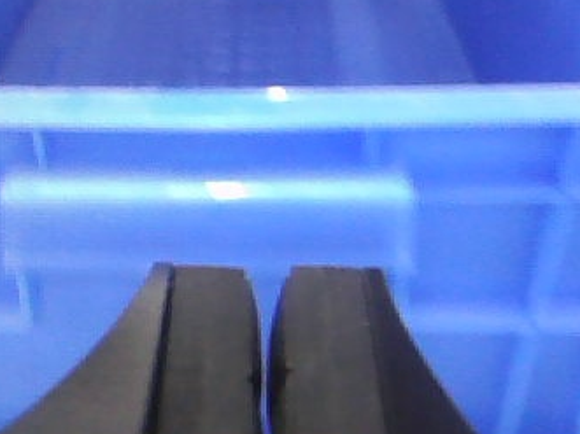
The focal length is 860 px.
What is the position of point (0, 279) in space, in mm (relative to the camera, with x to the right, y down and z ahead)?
(-82, 18, 243)

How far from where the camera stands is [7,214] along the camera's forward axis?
8.53 inches

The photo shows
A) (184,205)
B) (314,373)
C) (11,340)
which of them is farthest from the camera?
(11,340)

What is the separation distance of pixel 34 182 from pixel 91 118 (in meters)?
0.03

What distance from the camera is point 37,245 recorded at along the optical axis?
22.2 centimetres

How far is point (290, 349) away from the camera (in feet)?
0.32

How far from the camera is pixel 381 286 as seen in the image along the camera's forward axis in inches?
4.42

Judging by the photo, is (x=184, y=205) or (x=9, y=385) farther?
(x=9, y=385)

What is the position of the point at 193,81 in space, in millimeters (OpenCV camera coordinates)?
(-58, -81, 511)

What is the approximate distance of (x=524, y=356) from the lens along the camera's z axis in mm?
265

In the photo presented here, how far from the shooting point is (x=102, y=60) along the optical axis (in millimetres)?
522

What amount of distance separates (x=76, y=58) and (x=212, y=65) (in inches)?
3.36

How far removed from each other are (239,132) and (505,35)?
0.25m

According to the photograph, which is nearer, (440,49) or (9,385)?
(9,385)

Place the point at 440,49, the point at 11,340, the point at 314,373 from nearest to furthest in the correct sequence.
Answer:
the point at 314,373 < the point at 11,340 < the point at 440,49

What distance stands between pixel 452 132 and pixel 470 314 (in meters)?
0.07

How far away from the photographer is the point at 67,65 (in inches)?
20.35

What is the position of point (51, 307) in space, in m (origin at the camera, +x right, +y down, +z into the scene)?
(-0.068, 0.026, 0.246)

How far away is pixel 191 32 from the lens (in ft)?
1.79

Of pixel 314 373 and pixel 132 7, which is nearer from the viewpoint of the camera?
pixel 314 373

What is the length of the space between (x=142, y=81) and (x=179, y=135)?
318 mm

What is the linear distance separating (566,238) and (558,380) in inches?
2.25

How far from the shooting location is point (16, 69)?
51.3cm
